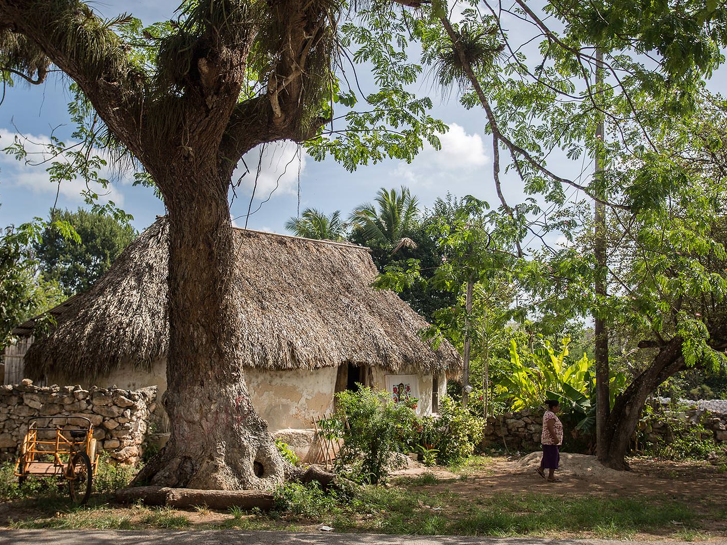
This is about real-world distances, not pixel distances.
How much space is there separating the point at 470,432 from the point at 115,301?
782cm

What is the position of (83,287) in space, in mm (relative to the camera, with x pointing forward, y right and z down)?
(29377, -14292, 784)

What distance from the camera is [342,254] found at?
1541 cm

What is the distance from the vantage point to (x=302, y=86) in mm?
7134

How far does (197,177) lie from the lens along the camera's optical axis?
6.70 metres

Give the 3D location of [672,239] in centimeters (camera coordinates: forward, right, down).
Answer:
(763, 393, -42)

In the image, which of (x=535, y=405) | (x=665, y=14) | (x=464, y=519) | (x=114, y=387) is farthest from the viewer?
(x=535, y=405)

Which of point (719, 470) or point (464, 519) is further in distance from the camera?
point (719, 470)

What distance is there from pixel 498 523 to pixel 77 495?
4.85 metres

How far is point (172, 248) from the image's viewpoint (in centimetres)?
682

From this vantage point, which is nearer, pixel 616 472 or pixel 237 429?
pixel 237 429

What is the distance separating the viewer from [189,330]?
6726mm

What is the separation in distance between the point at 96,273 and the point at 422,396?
22206 mm

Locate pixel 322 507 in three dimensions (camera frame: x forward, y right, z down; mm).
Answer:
(6709, -473, 2672)

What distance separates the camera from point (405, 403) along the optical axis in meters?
10.1

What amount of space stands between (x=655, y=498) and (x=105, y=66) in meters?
9.19

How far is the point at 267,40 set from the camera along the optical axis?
21.7ft

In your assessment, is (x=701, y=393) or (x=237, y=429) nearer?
(x=237, y=429)

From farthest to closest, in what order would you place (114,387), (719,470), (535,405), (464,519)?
(535,405)
(719,470)
(114,387)
(464,519)

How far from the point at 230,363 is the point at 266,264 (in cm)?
623

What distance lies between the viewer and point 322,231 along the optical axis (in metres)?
26.6

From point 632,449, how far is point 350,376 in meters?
6.56

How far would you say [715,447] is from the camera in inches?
508
